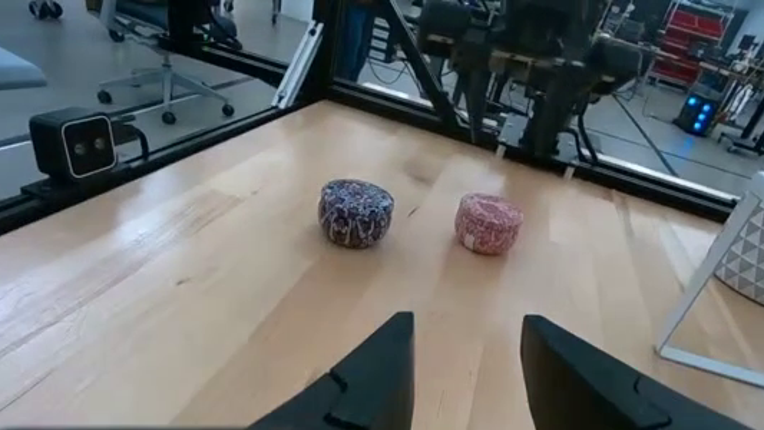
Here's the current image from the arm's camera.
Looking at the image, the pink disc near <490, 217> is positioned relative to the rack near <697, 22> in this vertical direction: down.
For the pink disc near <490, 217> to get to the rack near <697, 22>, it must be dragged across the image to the right.
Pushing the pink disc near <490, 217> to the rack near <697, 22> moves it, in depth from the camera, farther
